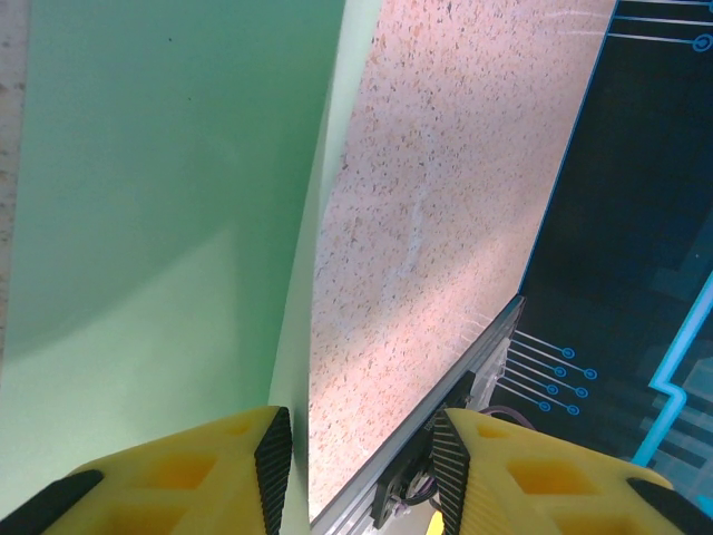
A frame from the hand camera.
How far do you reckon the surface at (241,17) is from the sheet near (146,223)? Looks like 5.6 cm.
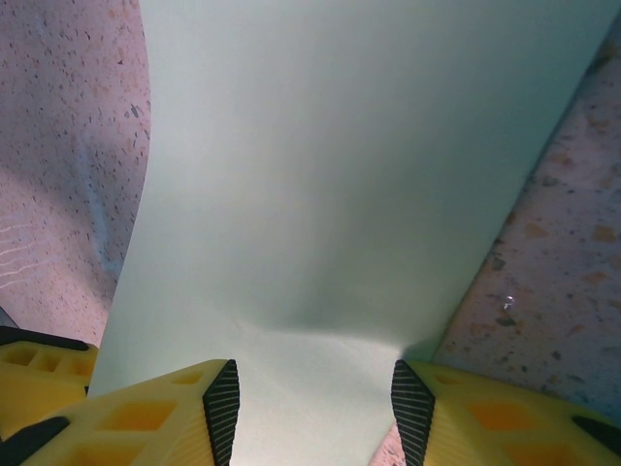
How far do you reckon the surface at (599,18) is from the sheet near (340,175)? Looks like 5.0 cm.
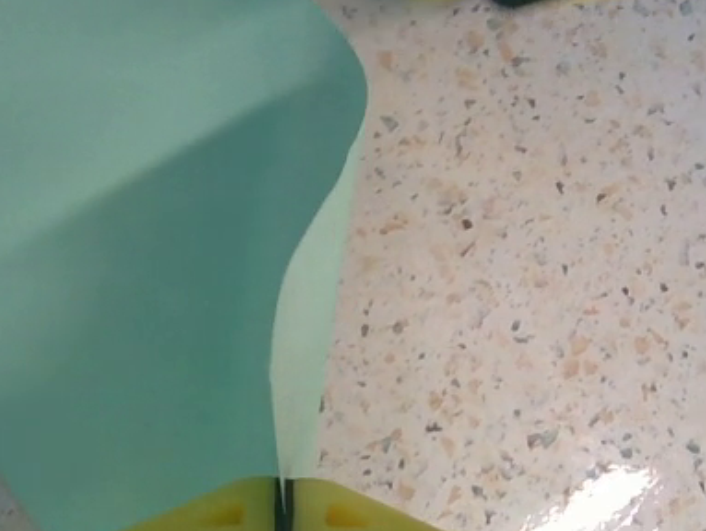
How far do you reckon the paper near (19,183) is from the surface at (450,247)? Looks like 8.5 cm.
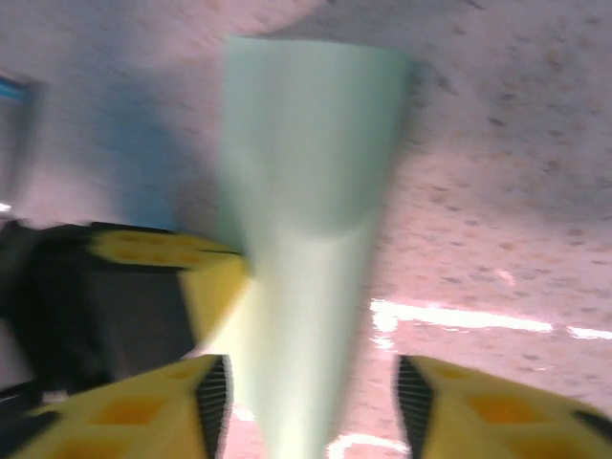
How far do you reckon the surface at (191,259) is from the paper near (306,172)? Looks like 5.9 cm.
